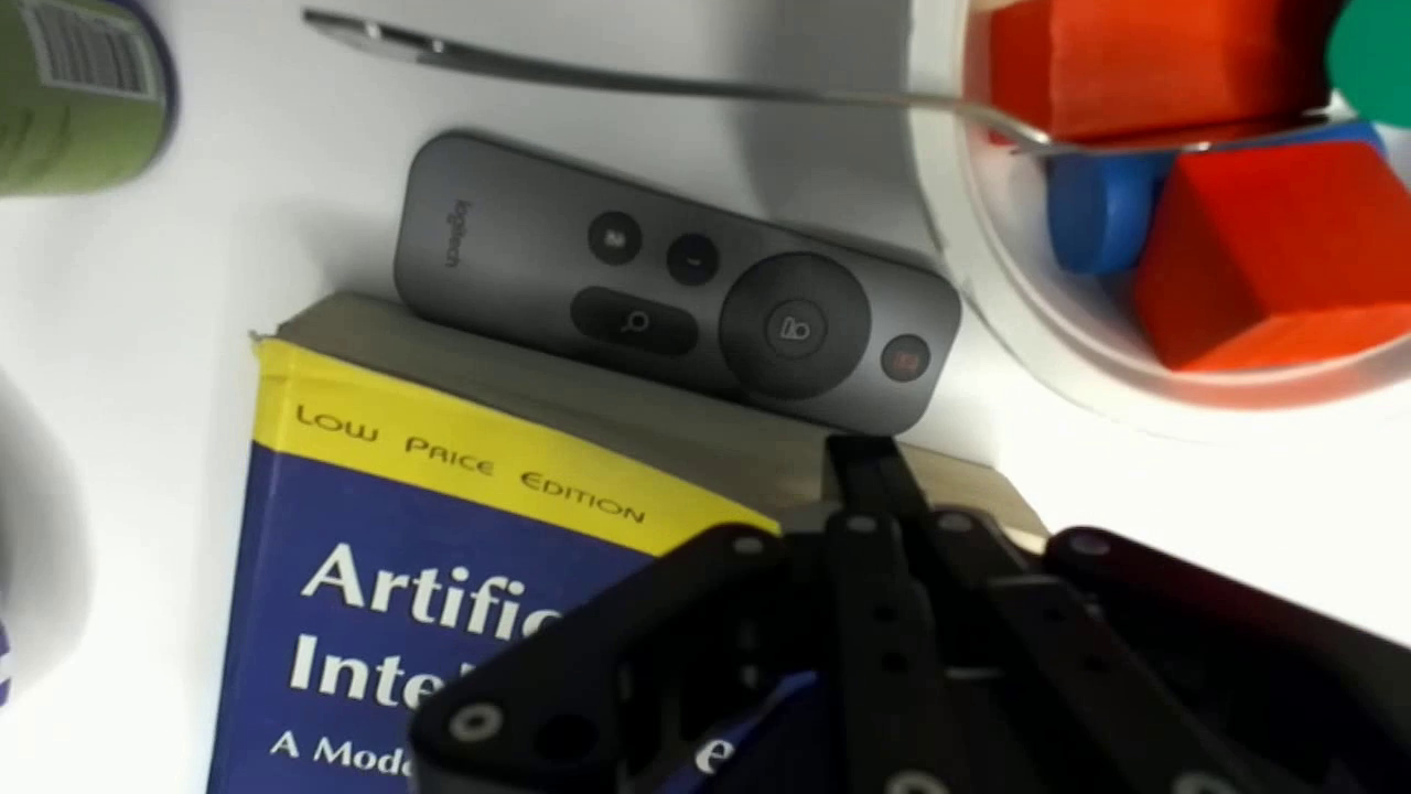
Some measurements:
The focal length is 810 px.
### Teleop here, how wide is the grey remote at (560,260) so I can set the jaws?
About 0.046m.

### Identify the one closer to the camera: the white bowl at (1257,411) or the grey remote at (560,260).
The white bowl.

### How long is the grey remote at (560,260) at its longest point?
About 0.141m.

